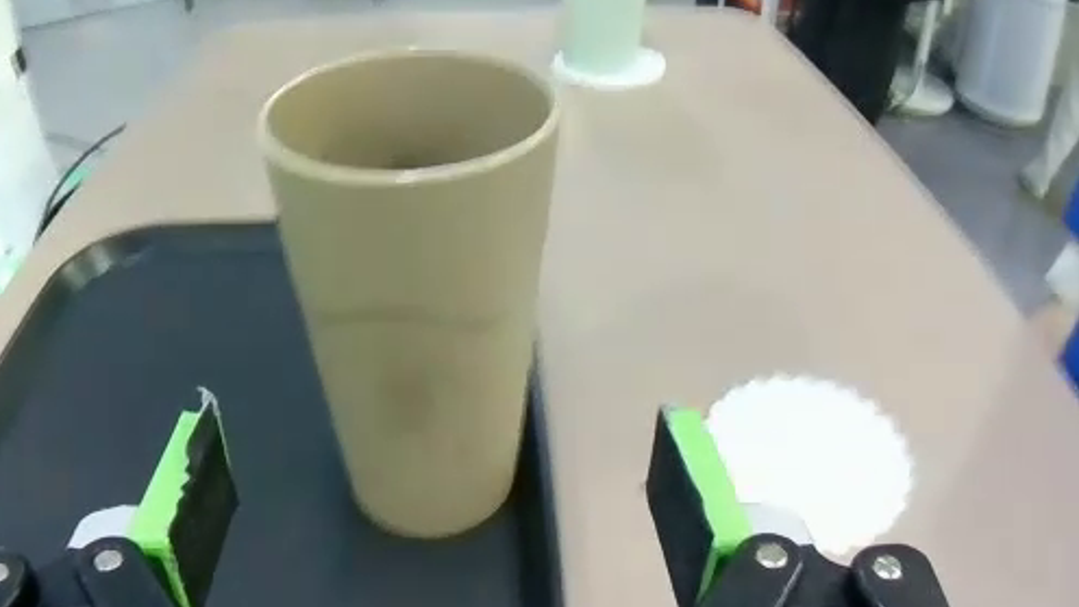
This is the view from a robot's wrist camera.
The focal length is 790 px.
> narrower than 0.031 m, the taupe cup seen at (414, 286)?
no
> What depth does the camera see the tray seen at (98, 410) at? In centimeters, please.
approximately 33.3 cm
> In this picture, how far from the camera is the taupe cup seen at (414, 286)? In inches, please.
approximately 8.0 in
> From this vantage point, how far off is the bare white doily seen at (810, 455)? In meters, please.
approximately 0.296 m
